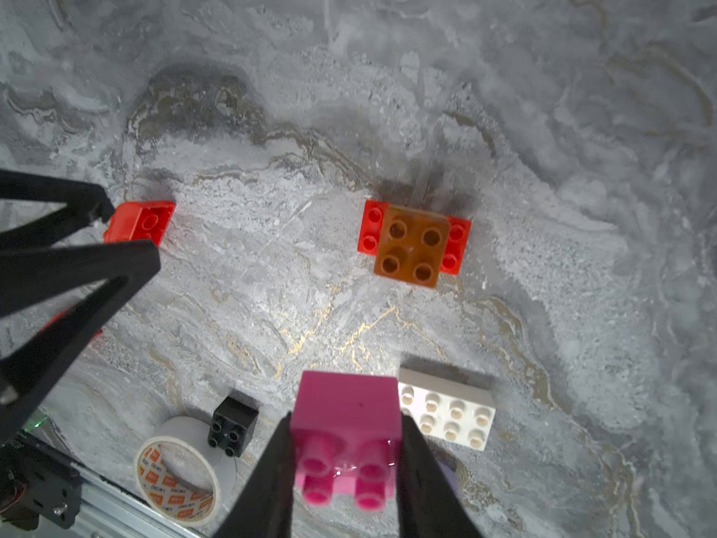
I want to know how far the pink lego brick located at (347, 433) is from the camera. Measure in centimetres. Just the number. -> 8.5
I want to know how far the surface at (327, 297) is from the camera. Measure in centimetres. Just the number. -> 22.3
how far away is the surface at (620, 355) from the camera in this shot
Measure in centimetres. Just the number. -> 19.7
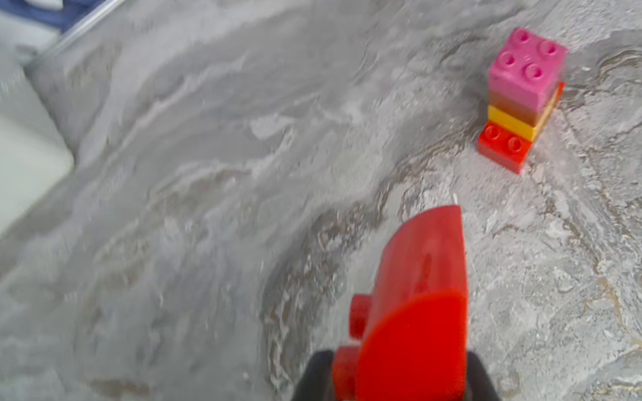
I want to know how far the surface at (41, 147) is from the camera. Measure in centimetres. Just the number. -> 36.9
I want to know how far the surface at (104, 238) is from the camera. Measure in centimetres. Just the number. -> 36.9
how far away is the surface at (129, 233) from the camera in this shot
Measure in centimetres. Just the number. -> 36.2
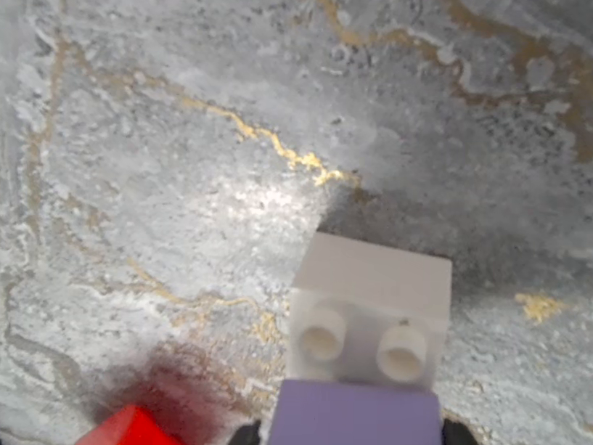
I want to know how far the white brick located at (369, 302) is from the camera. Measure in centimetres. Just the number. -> 9.6
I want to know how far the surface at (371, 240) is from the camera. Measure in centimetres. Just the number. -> 11.0
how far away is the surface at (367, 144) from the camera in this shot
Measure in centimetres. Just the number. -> 9.9
